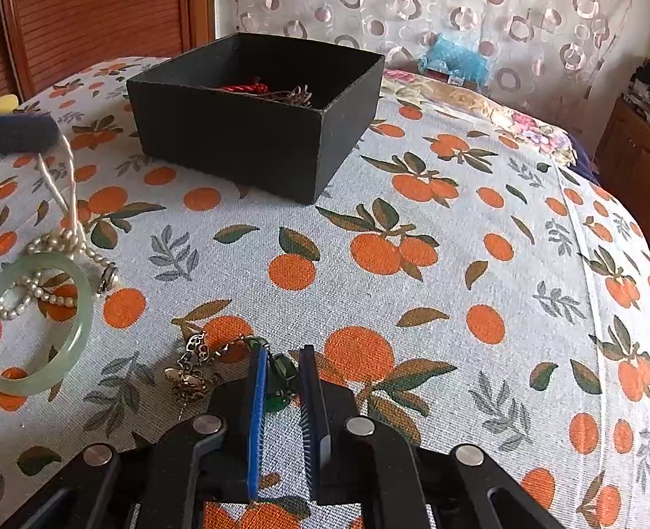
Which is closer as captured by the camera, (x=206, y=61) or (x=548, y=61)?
(x=206, y=61)

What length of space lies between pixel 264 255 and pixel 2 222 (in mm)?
182

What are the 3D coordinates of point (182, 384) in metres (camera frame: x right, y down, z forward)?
(-0.051, 0.044, 0.115)

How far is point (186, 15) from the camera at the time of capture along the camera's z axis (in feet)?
3.343

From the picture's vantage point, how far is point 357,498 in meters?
0.065

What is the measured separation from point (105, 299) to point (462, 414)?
0.519 feet

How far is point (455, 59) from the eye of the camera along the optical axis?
1586 mm

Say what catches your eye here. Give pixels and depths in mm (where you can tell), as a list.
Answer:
- brass-coloured metal pendant (192, 378): 118 mm
- orange-print cloth (456, 285): 165 mm
- black open box (226, 141): 176 mm
- pale green jade bangle (32, 325)
- pearl necklace (49, 298)

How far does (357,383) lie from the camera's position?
0.417ft

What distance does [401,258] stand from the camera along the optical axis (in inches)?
6.76

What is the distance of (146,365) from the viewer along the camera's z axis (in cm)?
12.0

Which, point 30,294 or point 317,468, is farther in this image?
point 30,294

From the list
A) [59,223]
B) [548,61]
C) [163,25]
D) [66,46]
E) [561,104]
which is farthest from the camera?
[561,104]

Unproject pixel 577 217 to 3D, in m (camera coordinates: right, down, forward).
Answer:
(0.200, -0.037, 0.224)

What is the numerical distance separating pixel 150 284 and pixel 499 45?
2068 mm

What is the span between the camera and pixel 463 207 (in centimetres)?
20.6

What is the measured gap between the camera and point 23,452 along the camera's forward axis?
0.084m

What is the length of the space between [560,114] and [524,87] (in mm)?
260
